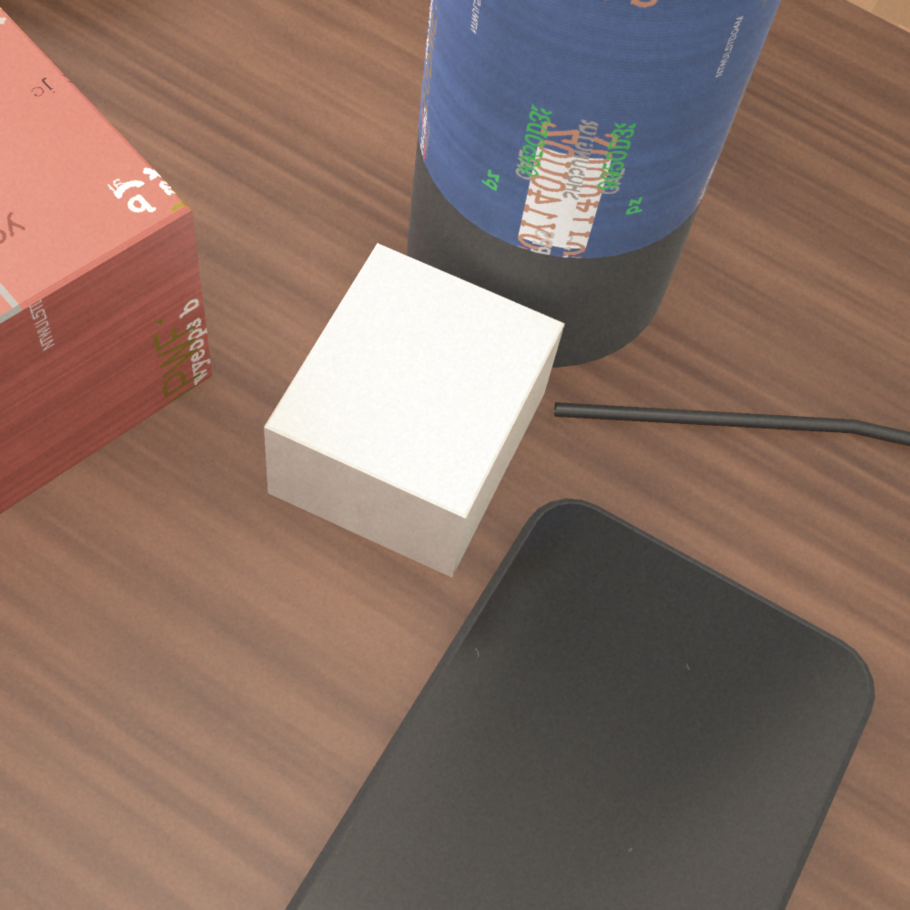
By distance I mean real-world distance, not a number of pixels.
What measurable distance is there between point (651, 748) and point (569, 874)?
0.028 metres

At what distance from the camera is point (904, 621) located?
0.278 meters

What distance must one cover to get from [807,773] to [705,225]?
13.2 centimetres

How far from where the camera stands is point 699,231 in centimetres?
32.1

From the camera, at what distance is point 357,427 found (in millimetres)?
255

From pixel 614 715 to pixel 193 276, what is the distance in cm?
11.3

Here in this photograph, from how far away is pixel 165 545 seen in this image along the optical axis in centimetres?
27.1

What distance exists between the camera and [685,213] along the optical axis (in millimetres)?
267

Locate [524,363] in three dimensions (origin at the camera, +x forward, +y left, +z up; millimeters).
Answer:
(266, -13, 18)

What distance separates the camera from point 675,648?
26.2 centimetres

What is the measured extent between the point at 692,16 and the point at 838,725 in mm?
132

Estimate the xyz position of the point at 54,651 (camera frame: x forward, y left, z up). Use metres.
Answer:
(0.259, 0.076, -0.037)

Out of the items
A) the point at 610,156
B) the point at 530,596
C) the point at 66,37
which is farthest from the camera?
the point at 66,37

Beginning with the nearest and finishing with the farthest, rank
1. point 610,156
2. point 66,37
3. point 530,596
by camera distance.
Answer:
point 610,156
point 530,596
point 66,37

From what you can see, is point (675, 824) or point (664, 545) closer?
point (675, 824)

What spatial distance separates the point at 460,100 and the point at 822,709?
13.1 centimetres

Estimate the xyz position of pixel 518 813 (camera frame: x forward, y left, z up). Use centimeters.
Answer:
(24.4, -1.1, -6.4)

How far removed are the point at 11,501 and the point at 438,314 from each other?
0.300 feet

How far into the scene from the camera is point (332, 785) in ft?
0.826

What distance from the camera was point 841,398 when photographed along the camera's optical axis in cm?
30.3

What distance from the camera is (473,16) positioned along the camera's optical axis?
0.741 ft

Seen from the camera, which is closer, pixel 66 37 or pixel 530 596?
pixel 530 596
